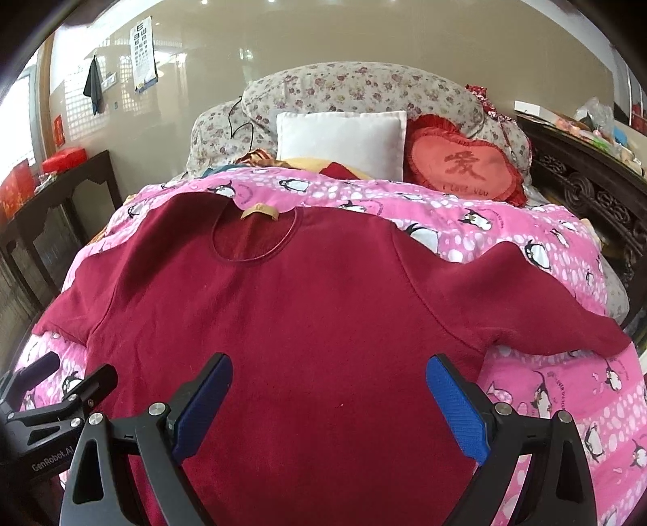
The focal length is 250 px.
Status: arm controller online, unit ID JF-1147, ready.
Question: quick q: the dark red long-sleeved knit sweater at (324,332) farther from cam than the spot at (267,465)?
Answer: yes

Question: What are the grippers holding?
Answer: The grippers don't appear to be holding anything.

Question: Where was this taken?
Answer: In a bedroom, over a bed

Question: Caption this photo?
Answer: A dark red sweater lies spread out on a bed, with black gripper arms in the foreground.

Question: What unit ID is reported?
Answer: JF-1147

